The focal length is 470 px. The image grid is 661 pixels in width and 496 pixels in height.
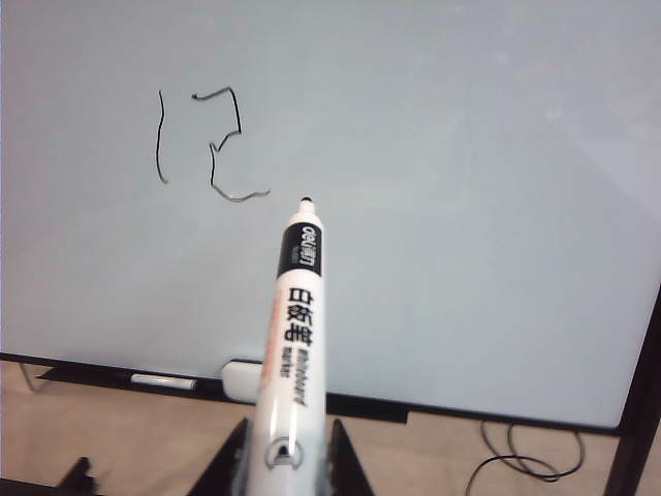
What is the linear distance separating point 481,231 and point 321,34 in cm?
27.8

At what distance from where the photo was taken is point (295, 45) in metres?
0.495

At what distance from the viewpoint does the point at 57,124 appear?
0.596 meters

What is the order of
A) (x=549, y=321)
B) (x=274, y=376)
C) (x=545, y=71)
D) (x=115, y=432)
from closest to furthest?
(x=274, y=376) → (x=545, y=71) → (x=549, y=321) → (x=115, y=432)

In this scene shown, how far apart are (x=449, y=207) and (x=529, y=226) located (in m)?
0.090

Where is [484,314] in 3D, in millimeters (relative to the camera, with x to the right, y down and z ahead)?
(186, 85, 588)

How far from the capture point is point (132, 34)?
525mm

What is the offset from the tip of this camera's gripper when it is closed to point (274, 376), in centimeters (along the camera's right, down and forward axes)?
(-0.5, -0.9, 0.6)

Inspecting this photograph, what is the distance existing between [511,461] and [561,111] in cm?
122.0

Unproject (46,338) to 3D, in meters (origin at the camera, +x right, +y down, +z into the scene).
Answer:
(-0.476, 0.151, 0.776)

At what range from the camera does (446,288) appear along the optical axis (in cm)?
58.4

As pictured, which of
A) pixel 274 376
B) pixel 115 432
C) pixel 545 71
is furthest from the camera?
pixel 115 432

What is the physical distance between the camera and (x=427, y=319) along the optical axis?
60.9 centimetres

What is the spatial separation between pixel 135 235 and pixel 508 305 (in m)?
0.499

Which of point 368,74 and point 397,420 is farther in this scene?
point 397,420

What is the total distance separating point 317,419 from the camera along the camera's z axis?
9.4 cm

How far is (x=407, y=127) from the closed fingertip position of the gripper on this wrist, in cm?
45.2

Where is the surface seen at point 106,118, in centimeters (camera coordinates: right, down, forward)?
(-28.1, -15.7, 57.8)

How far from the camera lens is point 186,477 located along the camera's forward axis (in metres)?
1.389

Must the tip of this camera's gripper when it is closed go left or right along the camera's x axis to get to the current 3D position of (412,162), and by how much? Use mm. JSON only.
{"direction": "right", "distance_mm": 94}

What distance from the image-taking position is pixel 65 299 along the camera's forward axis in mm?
728

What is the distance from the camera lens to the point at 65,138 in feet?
1.978

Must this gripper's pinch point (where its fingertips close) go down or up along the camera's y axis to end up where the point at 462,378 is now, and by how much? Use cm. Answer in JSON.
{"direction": "down", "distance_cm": 14.2}

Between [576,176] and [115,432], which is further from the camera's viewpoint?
[115,432]

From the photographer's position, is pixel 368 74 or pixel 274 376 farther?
pixel 368 74

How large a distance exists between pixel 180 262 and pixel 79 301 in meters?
0.201

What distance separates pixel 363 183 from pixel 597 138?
0.803ft
